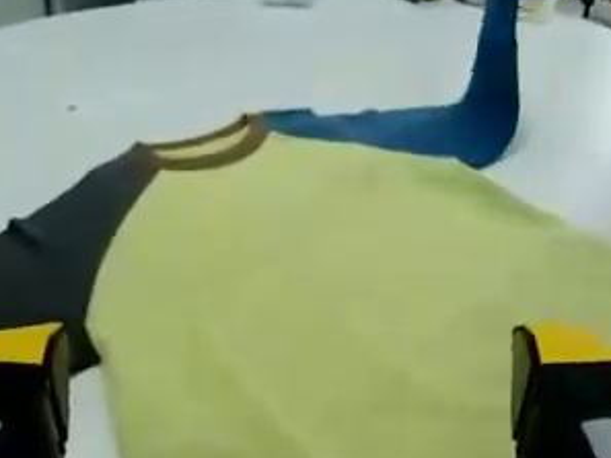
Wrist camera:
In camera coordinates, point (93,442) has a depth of 0.176 metres.
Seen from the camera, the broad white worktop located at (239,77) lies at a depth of 0.541 metres.
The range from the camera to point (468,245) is 0.311 metres.
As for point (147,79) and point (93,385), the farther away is point (147,79).
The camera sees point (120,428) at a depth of 0.185 metres.
